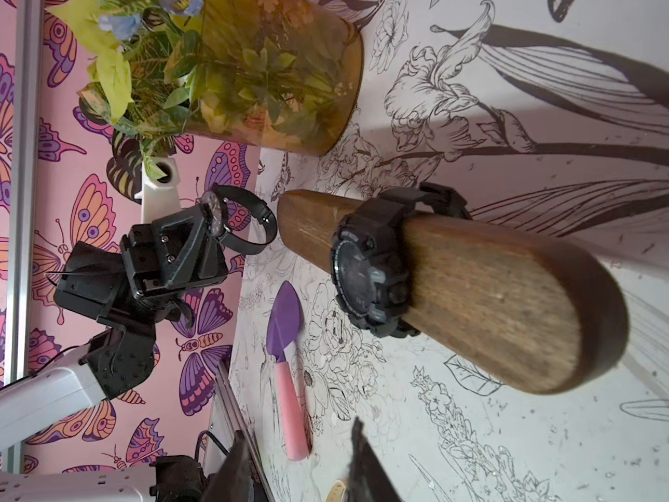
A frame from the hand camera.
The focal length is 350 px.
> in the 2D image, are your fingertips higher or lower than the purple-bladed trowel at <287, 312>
lower
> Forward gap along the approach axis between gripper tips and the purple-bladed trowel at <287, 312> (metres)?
0.320 metres
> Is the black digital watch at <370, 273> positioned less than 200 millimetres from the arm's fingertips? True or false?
true
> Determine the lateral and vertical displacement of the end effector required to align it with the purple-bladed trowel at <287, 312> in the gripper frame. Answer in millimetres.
left by 16 millimetres, then down by 172 millimetres
